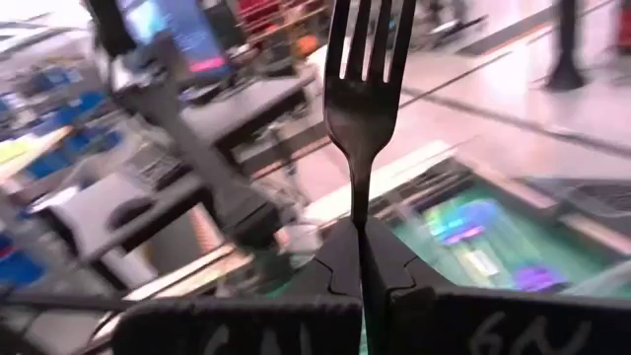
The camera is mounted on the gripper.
viewer distance to the point at [165, 247] (m):
2.19
the point at [543, 76] distance from viewpoint (m):
2.58
the point at [241, 142] observed depth (m):
0.90
nearer to lens (the point at [471, 268] / the point at [278, 231]):
point at [471, 268]
straight-line distance the point at [471, 268] to the point at [278, 231] (m):
0.27
camera-nearest of the point at [451, 102] and the point at [581, 171]:
point at [581, 171]
real distance the point at [451, 102] to the point at [581, 171] (m):
1.31
